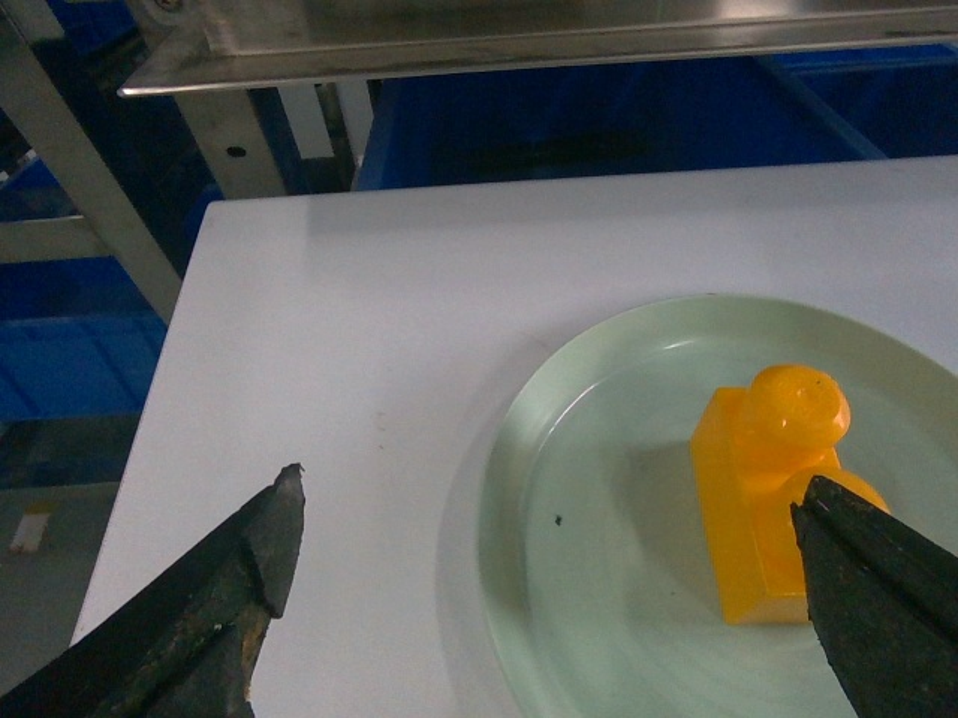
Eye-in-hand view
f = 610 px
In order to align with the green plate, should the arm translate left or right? right
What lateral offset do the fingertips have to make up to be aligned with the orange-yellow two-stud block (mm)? 64 millimeters to the right
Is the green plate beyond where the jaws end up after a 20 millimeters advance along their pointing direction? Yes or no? yes
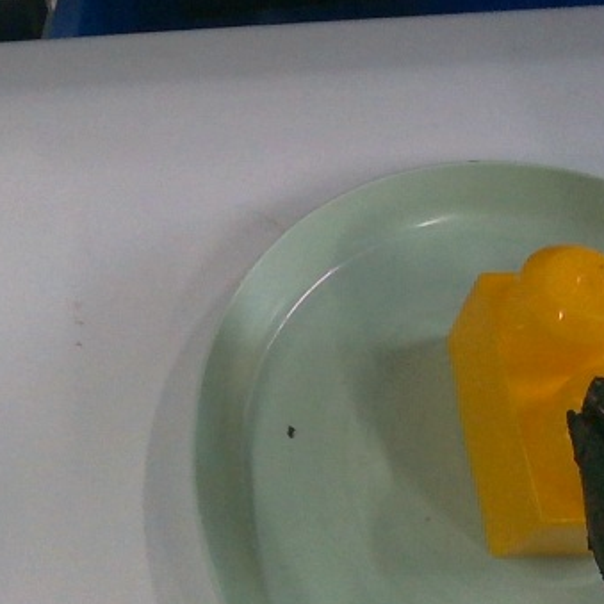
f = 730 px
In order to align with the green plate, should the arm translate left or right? right
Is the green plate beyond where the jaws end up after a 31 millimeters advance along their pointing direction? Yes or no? yes
